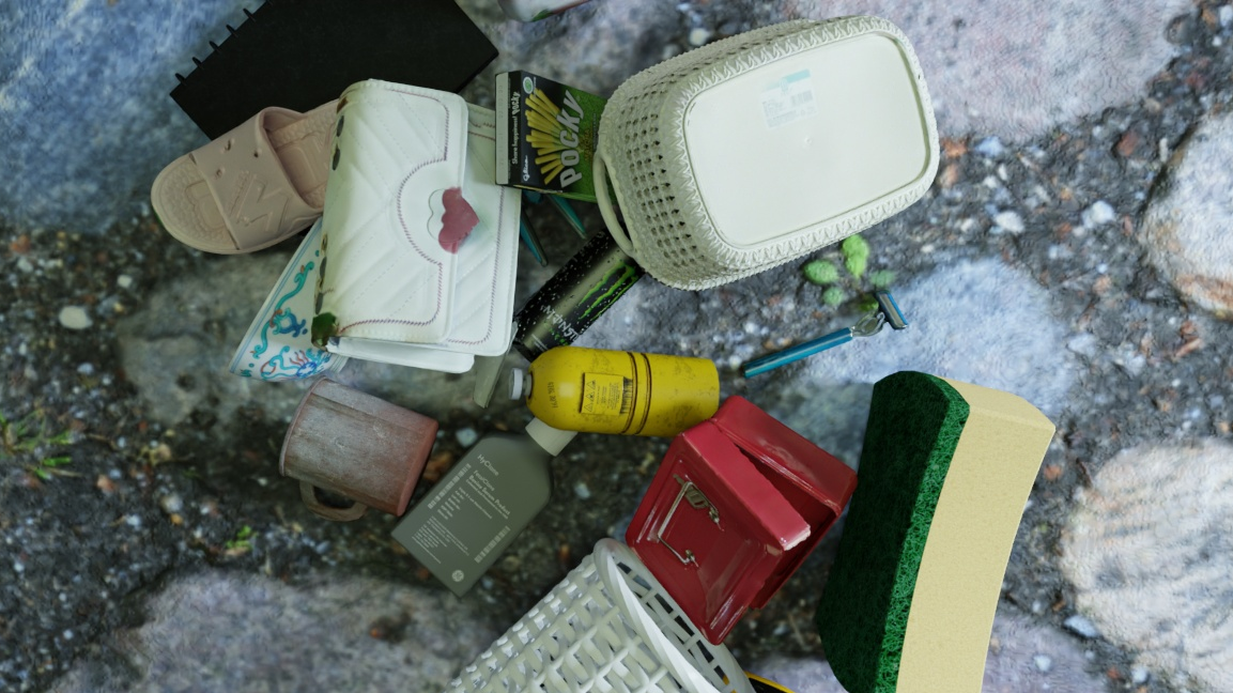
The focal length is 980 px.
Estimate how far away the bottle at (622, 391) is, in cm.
80.2
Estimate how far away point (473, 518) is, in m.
0.820
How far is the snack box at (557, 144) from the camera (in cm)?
77.5
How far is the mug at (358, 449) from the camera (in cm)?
82.6
